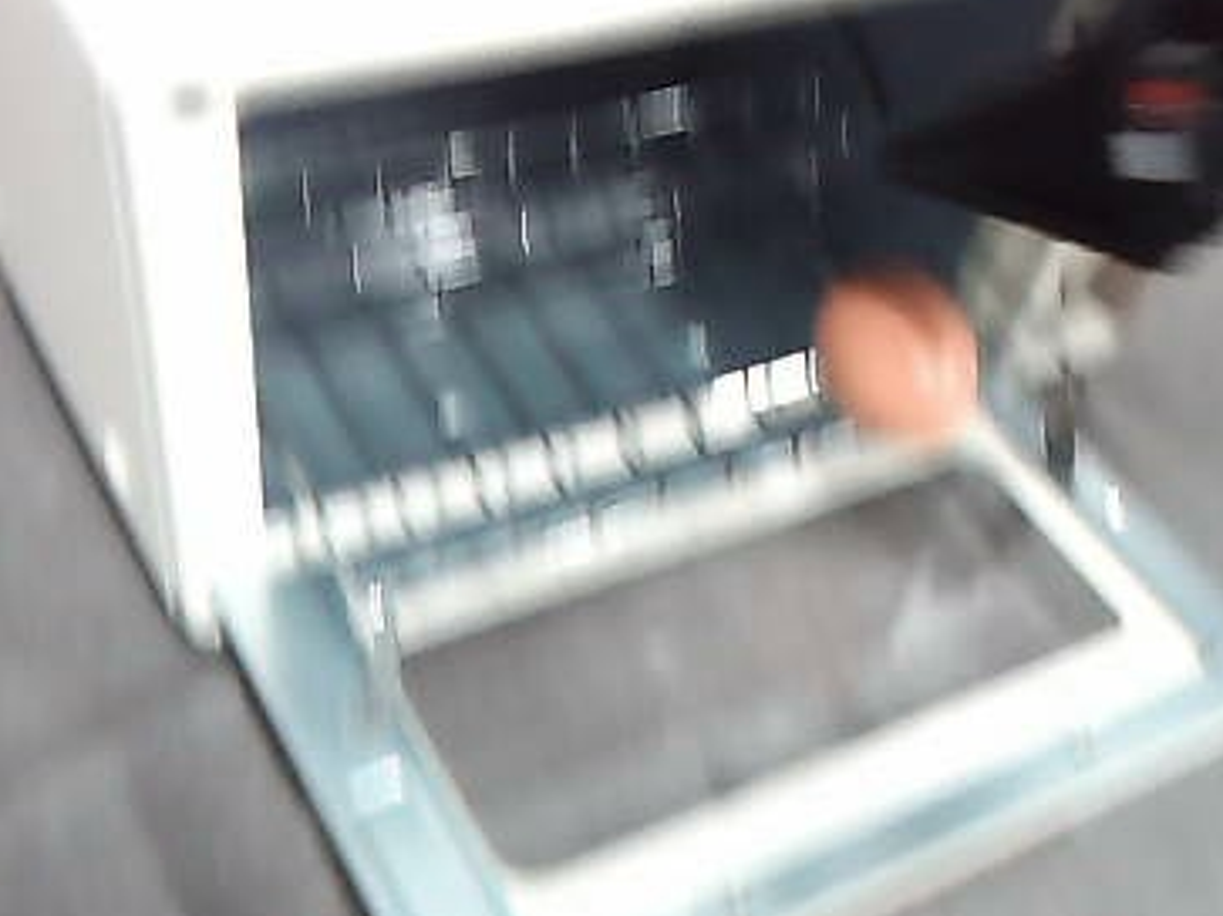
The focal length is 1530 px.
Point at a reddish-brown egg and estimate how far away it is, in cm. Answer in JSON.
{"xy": [924, 335], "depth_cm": 50.0}
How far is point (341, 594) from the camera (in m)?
0.456
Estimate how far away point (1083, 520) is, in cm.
56.7
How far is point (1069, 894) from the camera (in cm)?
46.6
